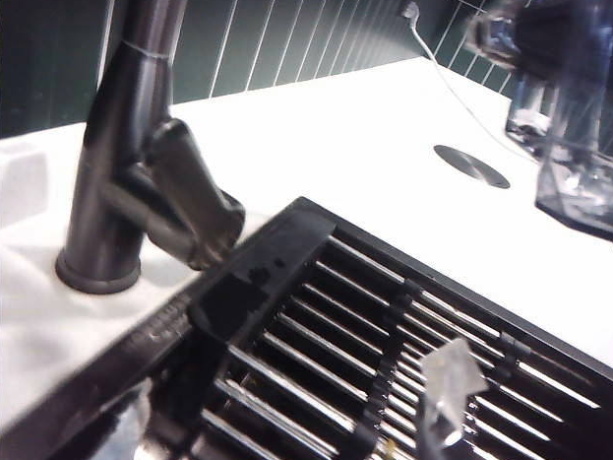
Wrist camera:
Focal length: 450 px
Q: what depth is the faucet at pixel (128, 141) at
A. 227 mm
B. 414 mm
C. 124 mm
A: A.
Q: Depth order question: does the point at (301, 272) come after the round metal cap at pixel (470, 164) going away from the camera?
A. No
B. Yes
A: A.
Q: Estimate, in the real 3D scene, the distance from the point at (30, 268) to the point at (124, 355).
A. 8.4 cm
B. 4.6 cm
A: A.
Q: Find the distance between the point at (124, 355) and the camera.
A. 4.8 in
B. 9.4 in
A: B.
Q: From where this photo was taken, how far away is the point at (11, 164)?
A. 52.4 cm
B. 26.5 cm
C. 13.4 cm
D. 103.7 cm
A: B.
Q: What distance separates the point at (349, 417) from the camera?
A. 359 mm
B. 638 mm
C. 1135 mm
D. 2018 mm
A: A.
